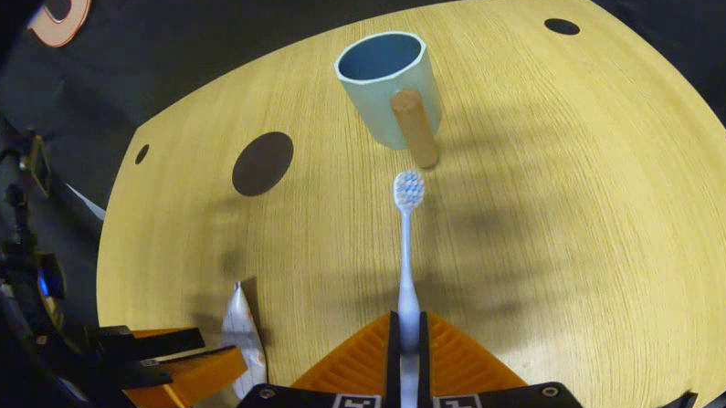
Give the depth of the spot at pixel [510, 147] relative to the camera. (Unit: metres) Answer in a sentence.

From where the picture was taken, the spot at pixel [510, 147] is about 0.26 metres away.

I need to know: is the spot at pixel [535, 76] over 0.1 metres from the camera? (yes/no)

yes

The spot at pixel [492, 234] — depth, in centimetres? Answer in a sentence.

The camera is separated from the spot at pixel [492, 234] by 23 centimetres.

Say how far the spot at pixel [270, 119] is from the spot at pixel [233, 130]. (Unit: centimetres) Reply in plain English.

Straight-line distance, the spot at pixel [270, 119] to the spot at pixel [233, 130]: 8 centimetres.

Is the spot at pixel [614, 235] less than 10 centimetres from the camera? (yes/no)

no

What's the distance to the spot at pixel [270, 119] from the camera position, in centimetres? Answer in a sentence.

Looking through the camera, the spot at pixel [270, 119] is about 39 centimetres away.

